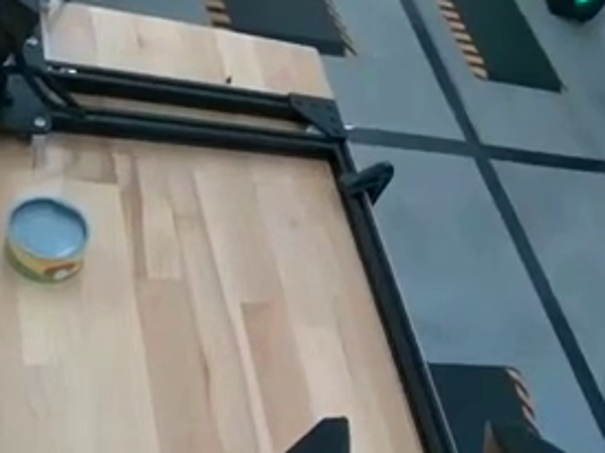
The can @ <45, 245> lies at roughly 57.3 centimetres from the camera.
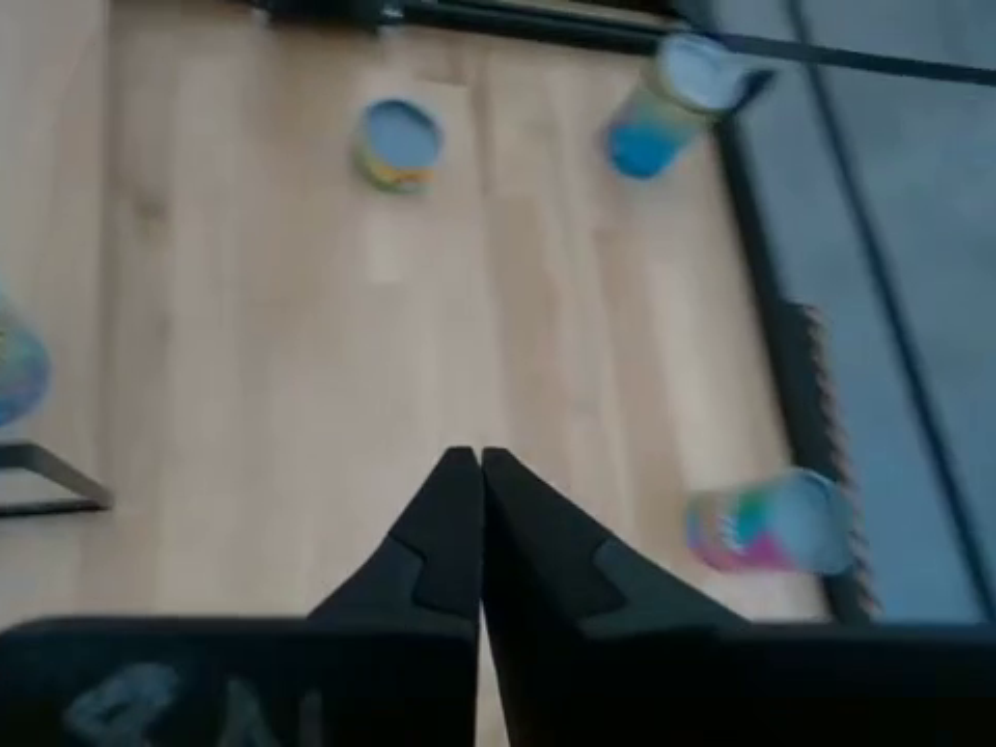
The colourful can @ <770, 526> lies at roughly 42.4 centimetres from the camera.
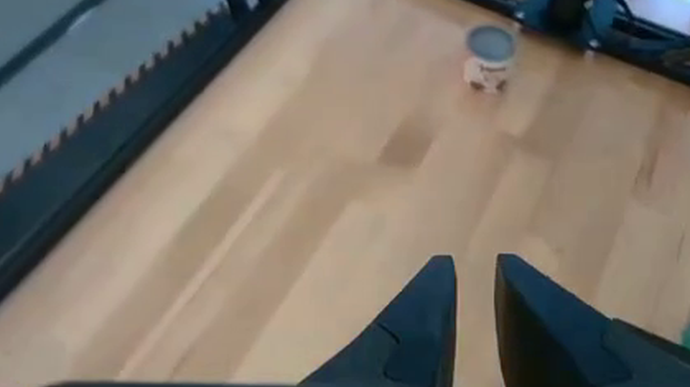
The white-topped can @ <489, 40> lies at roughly 65.9 centimetres from the camera.
